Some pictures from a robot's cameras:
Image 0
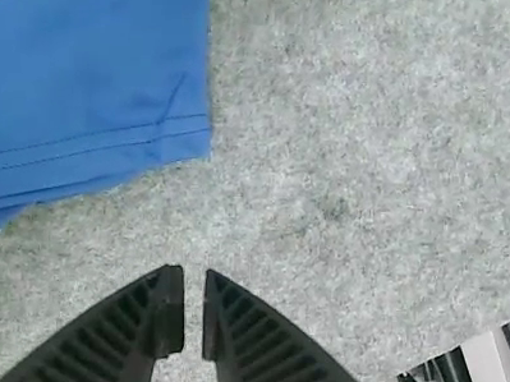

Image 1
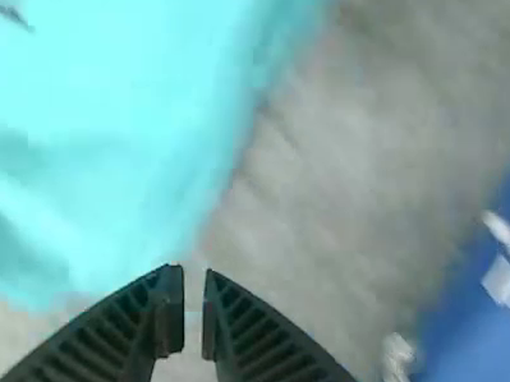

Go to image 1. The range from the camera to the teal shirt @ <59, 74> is eight inches.
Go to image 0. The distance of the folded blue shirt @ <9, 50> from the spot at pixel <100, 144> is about two inches.
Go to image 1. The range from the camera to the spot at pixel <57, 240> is nine inches.
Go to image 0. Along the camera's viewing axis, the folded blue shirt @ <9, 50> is eight inches out.
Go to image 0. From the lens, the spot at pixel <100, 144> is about nine inches away.
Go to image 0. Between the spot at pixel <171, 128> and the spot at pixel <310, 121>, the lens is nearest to the spot at pixel <171, 128>.
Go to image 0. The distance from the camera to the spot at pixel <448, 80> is eleven inches.
